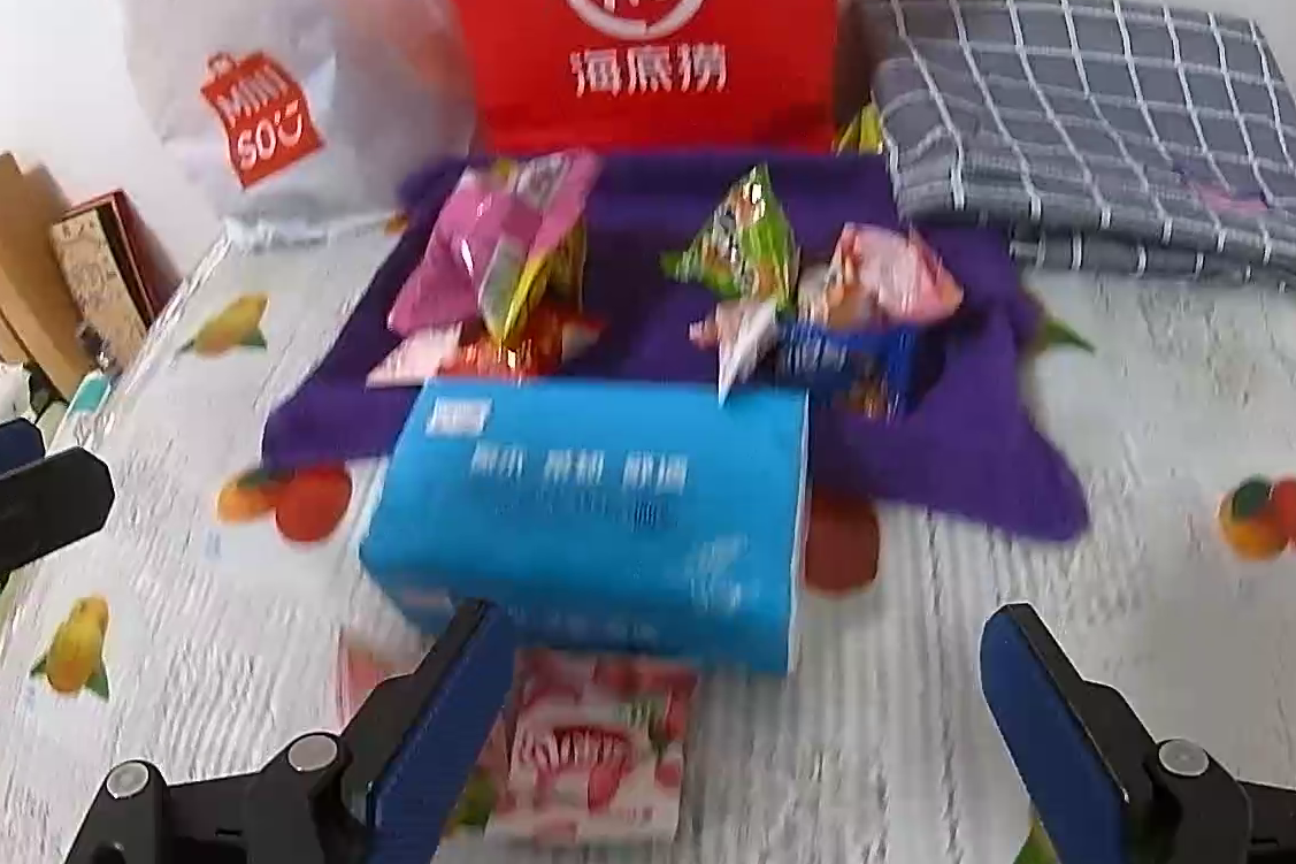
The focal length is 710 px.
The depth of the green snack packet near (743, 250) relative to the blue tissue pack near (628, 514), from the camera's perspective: farther.
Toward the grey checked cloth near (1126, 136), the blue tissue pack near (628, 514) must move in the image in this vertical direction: up.
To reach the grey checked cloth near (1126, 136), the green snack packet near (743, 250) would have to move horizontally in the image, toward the right.
